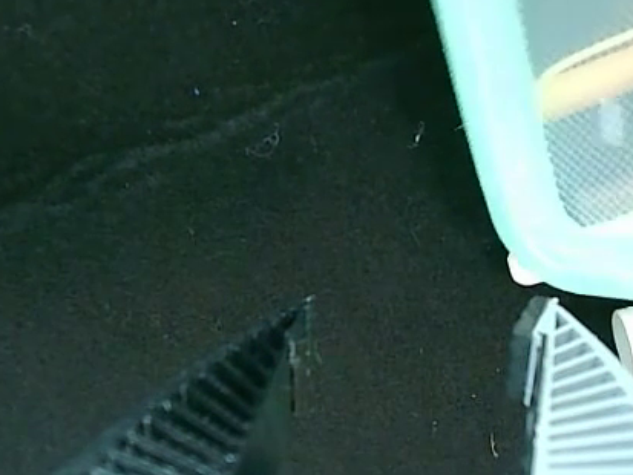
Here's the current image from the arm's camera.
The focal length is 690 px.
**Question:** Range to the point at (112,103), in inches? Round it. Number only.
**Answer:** 8

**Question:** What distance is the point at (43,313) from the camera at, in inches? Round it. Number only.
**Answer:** 9

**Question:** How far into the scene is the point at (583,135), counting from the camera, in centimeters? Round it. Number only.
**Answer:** 18

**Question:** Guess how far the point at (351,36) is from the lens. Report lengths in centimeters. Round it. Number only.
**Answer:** 20

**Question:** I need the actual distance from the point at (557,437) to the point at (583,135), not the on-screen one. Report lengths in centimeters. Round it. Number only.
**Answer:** 11

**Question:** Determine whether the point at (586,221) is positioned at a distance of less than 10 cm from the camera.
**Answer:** No

